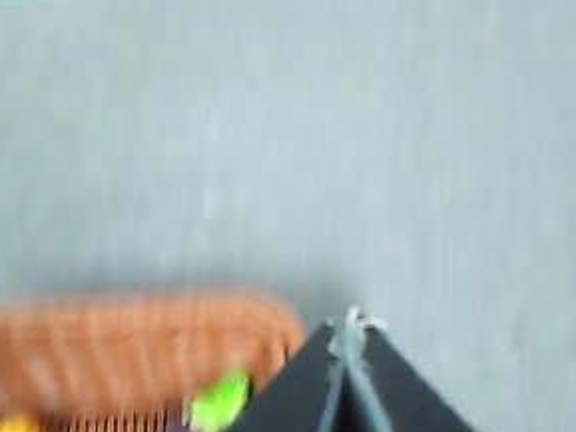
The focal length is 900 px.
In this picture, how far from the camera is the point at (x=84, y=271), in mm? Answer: About 515 millimeters
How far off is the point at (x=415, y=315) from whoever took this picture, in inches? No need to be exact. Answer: About 18 inches
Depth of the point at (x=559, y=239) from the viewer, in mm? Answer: About 472 millimeters
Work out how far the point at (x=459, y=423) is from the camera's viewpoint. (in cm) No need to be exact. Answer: About 10 centimeters
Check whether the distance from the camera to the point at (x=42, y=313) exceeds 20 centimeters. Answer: Yes
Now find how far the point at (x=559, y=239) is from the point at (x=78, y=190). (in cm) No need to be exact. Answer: About 28 centimeters
